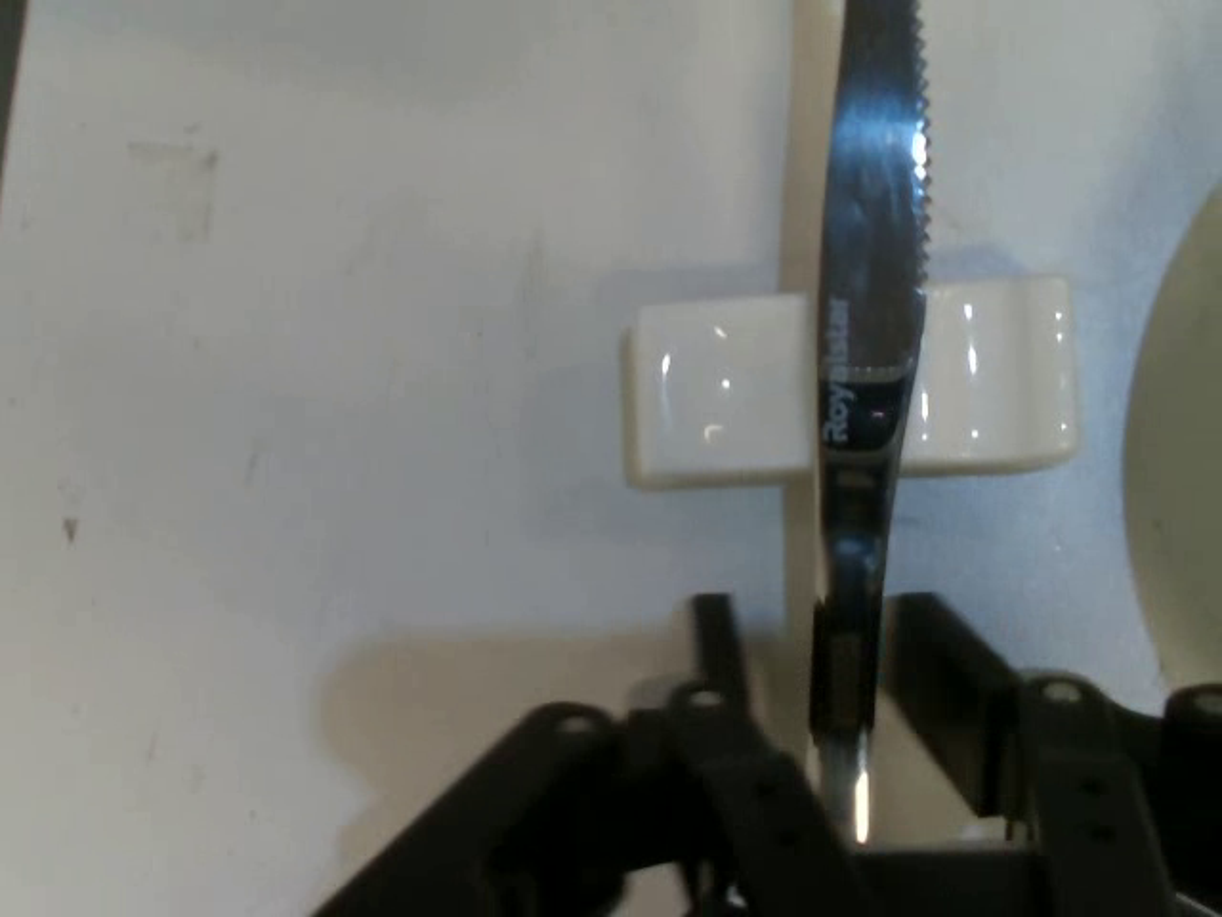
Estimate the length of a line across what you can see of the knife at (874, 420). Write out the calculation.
Actual size ≈ 1.4 cm
Edge pixels: (817, 419), (905, 422)
Apparent size = √((905 - 817)² + (422 - 419)²) = 88 px
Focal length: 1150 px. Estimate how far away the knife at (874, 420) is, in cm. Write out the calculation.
Distance = focal length × actual size / apparent size = 1150 × 1.4 / 88 = 18.3 cm
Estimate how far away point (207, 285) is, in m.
0.23
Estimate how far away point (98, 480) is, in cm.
23.0
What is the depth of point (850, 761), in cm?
19.6
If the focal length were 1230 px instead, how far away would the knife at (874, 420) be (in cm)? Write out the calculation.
Distance = focal length × actual size / apparent size = 1230 × 1.4 / 88 = 19.6 cm
